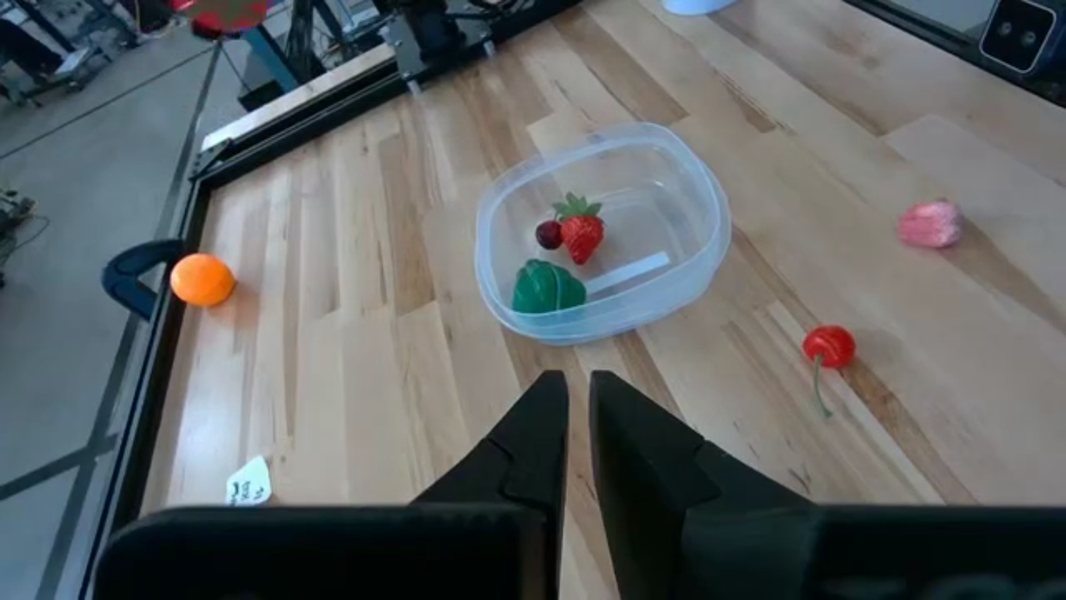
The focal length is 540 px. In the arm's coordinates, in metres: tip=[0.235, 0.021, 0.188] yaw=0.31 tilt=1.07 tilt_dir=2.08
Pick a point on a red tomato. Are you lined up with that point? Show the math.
Red tomato: pixel (830, 342)
Spot straight below the gripper: (705, 598)
Error right in the image ≈ 0.090 m
Error up in the image ≈ 0.115 m
Image right, in the arm's axes = (cos(yaw), sin(yaw)) = (cos(0.31), sin(0.31)) = (0.952, 0.305)
Image up, in the arm's axes = (-sin(yaw), cos(yaw)) = (-0.305, 0.952)
Move = error right · image right + error up · image up = 0.090 · (0.952, 0.305) + 0.115 · (-0.305, 0.952) = (0.051, 0.137) m
New position = tip + move = (0.235, 0.021) + (0.051, 0.137) = (0.286, 0.158) m
Length of the move = √(0.051² + 0.137²) = 0.146 m
Lined up (within 0.02 m)? 0.146 ≥ 0.02, so no
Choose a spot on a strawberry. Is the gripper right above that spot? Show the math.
Strawberry: pixel (575, 214)
Spot straight below the gripper: (705, 598)
Error right in the image ≈ -0.044 m
Error up in the image ≈ 0.261 m
Image right, in the arm's axes = (cos(yaw), sin(yaw)) = (cos(0.31), sin(0.31)) = (0.952, 0.305)
Image up, in the arm's axes = (-sin(yaw), cos(yaw)) = (-0.305, 0.952)
Move = error right · image right + error up · image up = -0.044 · (0.952, 0.305) + 0.261 · (-0.305, 0.952) = (-0.121, 0.235) m
New position = tip + move = (0.235, 0.021) + (-0.121, 0.235) = (0.114, 0.256) m
Length of the move = √((-0.121)² + 0.235²) = 0.264 m
Lined up (within 0.02 m)? 0.264 ≥ 0.02, so no
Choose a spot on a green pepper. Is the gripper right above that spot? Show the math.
Green pepper: pixel (550, 290)
Spot straight below the gripper: (705, 598)
Error right in the image ≈ -0.062 m
Error up in the image ≈ 0.178 m
Image right, in the arm's axes = (cos(yaw), sin(yaw)) = (cos(0.31), sin(0.31)) = (0.952, 0.305)
Image up, in the arm's axes = (-sin(yaw), cos(yaw)) = (-0.305, 0.952)
Move = error right · image right + error up · image up = -0.062 · (0.952, 0.305) + 0.178 · (-0.305, 0.952) = (-0.113, 0.151) m
New position = tip + move = (0.235, 0.021) + (-0.113, 0.151) = (0.122, 0.172) m
Length of the move = √((-0.113)² + 0.151²) = 0.189 m
Lined up (within 0.02 m)? 0.189 ≥ 0.02, so no
